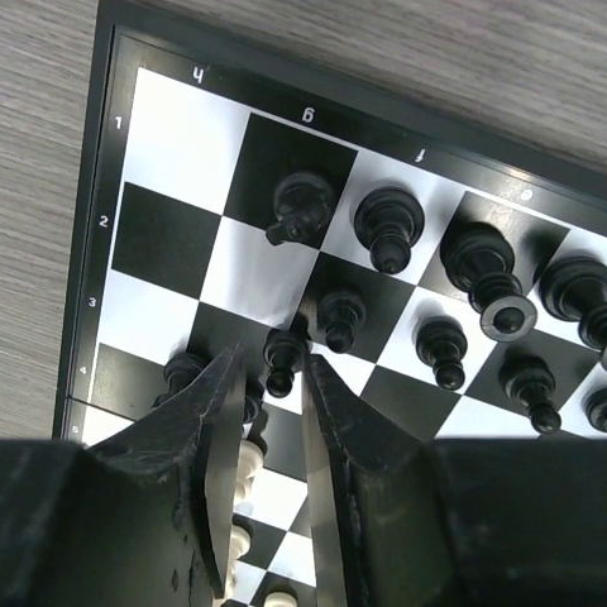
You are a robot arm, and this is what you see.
Viewing this photo on a small screen that starts at the top and scrolls down, which of the black pawn seen at (439,338) or the white pawn seen at (251,458) comes into view first?
The black pawn.
If someone named the wrong side of the white pawn seen at (251,458) for the black pawn seen at (439,338) from the camera's view, which side would the error say: right or left?
Left.
Which direction, right or left as seen by the camera, moves the white pawn seen at (251,458) horizontally farther from the black pawn seen at (439,338)?
Left.
